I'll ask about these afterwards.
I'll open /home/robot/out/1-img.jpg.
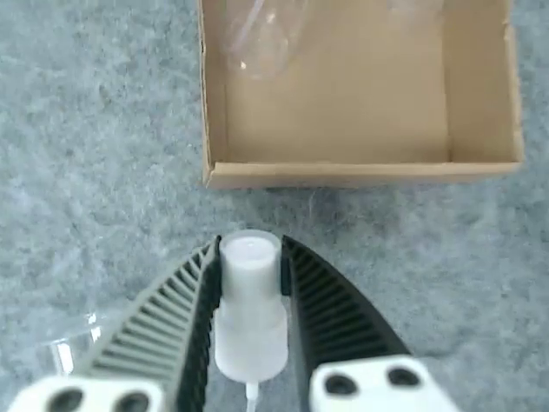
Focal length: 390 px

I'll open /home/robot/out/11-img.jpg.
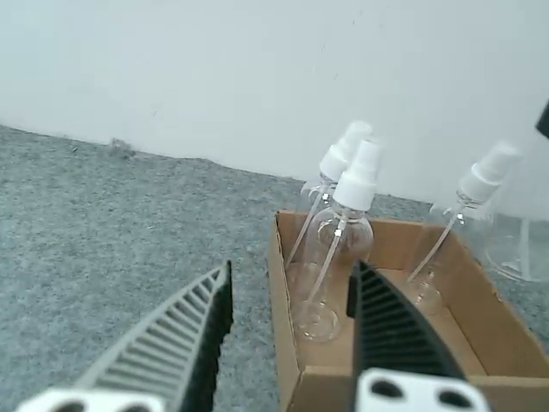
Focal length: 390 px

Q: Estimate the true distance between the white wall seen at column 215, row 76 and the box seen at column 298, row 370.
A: Estimated: 13.2 inches.
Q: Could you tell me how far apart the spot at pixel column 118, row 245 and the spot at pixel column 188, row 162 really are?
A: Approximately 6.6 inches.
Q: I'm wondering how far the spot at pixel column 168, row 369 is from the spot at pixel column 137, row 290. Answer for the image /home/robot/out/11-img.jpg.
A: Somewhere around 9.0 inches.
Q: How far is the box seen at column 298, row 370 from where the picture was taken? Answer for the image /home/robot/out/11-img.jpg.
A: About 7.8 inches from the camera.
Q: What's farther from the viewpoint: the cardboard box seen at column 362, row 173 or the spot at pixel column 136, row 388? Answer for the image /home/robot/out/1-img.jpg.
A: The cardboard box seen at column 362, row 173.
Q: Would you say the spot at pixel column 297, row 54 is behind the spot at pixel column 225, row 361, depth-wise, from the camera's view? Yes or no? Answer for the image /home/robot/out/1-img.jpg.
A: Yes
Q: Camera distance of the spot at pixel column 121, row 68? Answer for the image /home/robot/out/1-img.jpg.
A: Looks like 8.8 inches.
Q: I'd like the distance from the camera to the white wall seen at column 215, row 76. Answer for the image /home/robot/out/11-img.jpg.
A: The white wall seen at column 215, row 76 sits about 17.0 inches away.
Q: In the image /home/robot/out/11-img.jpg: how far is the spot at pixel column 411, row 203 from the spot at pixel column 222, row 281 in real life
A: Best guess: 16.2 inches.
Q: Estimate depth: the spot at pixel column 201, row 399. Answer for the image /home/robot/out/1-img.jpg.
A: About 3.5 inches.
